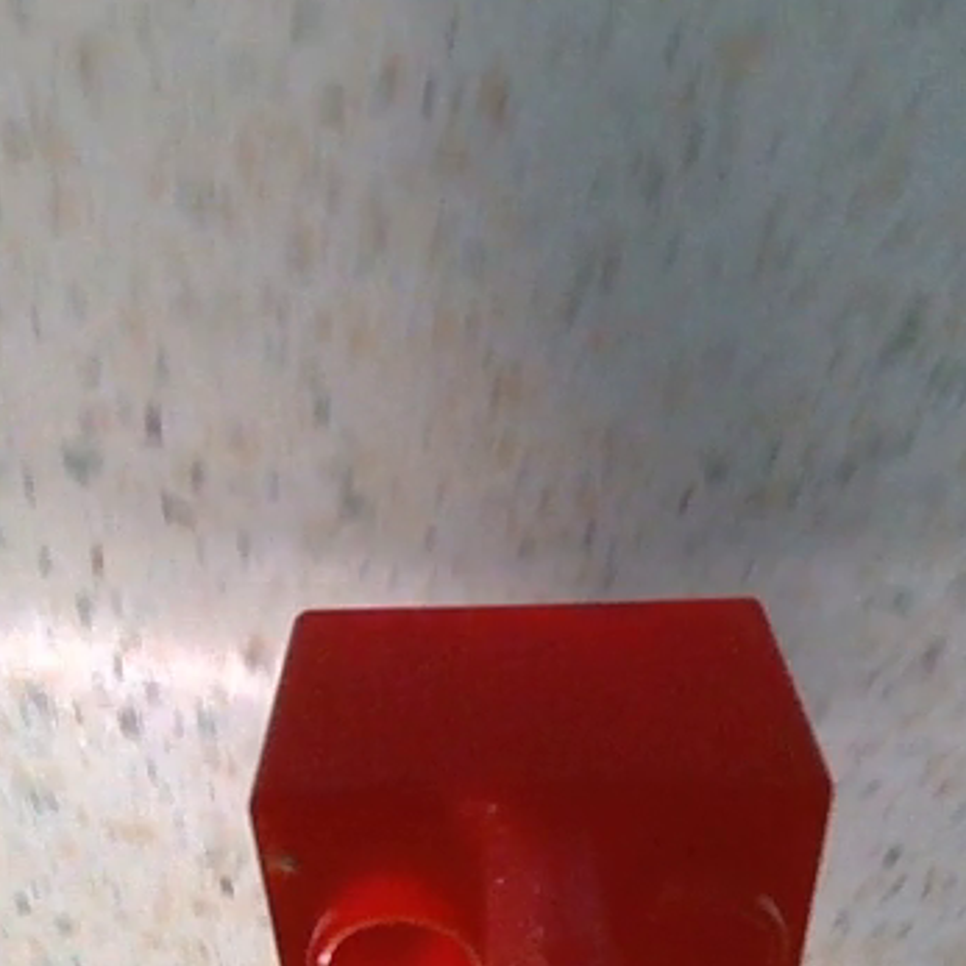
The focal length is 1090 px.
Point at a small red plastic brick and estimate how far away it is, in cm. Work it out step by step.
Pixel: (541, 819)
Edge pixels: (279, 947), (800, 947)
Size in the image = 800 - 279 = 521 px
Real size ≈ 3.0 cm
Depth = focal length × real size / size in the image = 1090 × 3.0 / 521 = 6.3 cm
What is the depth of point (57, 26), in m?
0.107
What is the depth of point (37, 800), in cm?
14.6
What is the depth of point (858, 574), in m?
0.129
